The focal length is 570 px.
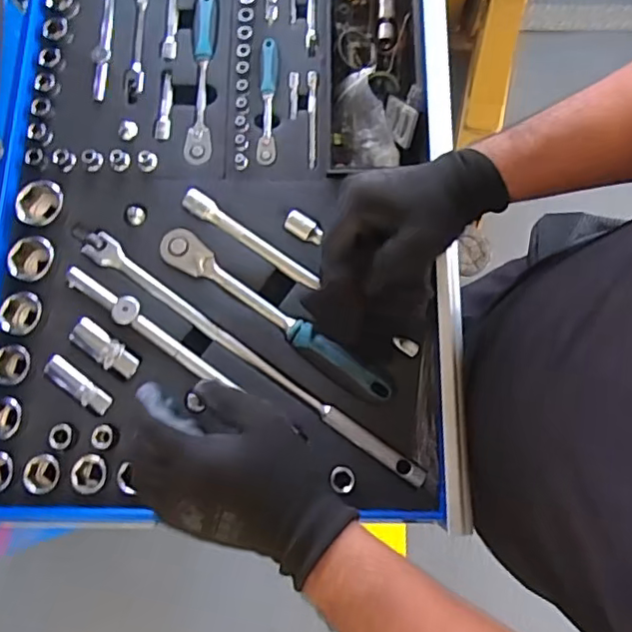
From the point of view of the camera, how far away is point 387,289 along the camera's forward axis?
1.417 ft

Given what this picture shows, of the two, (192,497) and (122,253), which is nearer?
(192,497)

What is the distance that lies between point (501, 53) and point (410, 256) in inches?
50.06

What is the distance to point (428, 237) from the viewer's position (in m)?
0.399

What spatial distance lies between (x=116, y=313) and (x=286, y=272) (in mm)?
151

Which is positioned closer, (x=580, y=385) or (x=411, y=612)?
(x=580, y=385)

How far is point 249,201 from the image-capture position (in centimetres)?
52.1

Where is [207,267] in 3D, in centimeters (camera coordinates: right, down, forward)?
(-9.8, -4.5, 51.2)

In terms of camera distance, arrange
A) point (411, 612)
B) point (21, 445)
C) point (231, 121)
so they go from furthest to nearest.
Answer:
point (231, 121) > point (21, 445) > point (411, 612)

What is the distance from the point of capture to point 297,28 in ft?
1.846

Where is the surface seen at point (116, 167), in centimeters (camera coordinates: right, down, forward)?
(-19.0, -14.2, 53.5)

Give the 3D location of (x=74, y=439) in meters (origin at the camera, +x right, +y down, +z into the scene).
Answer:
(-0.203, 0.103, 0.484)

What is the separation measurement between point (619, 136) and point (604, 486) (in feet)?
0.795

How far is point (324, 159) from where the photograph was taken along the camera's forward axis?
532mm

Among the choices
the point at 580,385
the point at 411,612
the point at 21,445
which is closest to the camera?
the point at 580,385

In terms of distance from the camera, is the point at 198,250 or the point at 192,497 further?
the point at 198,250

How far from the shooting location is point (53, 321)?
0.506 meters

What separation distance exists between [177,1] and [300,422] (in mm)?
440

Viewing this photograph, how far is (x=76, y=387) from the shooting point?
49.7cm

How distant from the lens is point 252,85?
543mm

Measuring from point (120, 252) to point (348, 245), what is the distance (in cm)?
22.8

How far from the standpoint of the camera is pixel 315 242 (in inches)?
20.27

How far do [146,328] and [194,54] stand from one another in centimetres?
28.1
